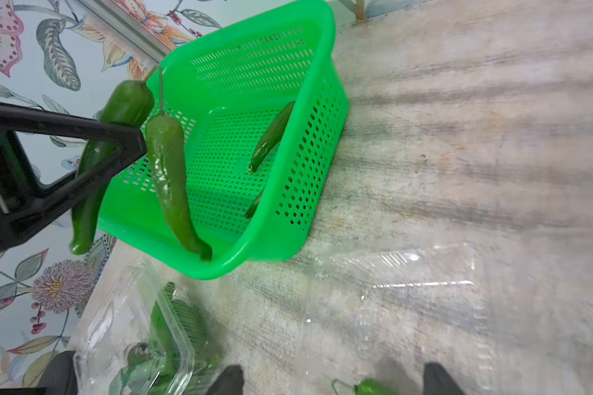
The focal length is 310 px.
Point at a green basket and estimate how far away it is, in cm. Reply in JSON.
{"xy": [263, 63], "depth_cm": 39.1}
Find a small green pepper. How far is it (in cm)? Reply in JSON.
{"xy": [260, 156], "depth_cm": 37.1}
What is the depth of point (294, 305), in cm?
30.3
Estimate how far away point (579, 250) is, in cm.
19.8
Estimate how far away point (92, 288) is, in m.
0.609
